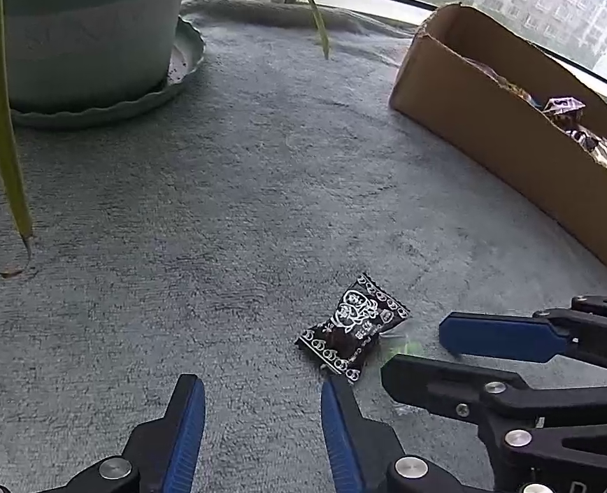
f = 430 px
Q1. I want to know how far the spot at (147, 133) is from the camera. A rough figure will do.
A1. 22 cm

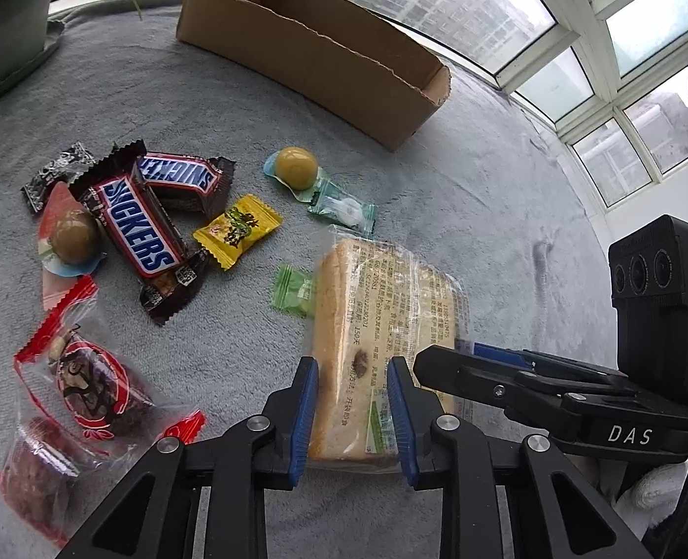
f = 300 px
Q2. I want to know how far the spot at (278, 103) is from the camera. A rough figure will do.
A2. 21 cm

